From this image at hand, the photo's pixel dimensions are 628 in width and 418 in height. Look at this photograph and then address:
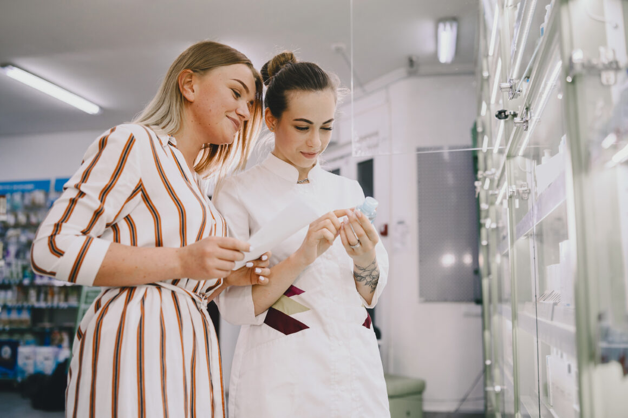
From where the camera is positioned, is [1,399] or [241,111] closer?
[241,111]

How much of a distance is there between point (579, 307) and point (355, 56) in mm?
3228

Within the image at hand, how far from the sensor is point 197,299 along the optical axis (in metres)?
1.09

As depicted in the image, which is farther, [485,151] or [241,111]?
[485,151]

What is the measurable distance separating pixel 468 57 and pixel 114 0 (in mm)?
2598

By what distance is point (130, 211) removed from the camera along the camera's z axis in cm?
100

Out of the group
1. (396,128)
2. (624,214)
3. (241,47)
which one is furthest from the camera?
(241,47)

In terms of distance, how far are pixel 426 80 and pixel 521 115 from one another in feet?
3.35

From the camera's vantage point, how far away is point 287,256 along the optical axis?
4.32 feet

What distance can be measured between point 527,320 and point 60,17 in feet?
12.7

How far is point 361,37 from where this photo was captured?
2701mm

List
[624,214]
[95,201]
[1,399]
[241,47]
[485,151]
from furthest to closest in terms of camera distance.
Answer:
[1,399], [241,47], [485,151], [95,201], [624,214]

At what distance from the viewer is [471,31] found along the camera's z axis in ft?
7.68

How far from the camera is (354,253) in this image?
1246mm

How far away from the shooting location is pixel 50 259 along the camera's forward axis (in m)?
0.88

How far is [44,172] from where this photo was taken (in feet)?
21.8

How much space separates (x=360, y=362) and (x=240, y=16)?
326 centimetres

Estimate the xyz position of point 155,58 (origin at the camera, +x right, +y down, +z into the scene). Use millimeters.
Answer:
(-1430, -1359, 4582)

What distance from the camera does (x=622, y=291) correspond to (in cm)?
70

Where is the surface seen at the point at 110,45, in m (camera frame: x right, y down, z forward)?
(-1.73, -1.39, 4.30)

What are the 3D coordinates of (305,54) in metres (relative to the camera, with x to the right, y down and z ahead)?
(-0.08, -1.37, 4.50)

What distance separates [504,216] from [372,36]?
1185mm

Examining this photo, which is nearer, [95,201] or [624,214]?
[624,214]
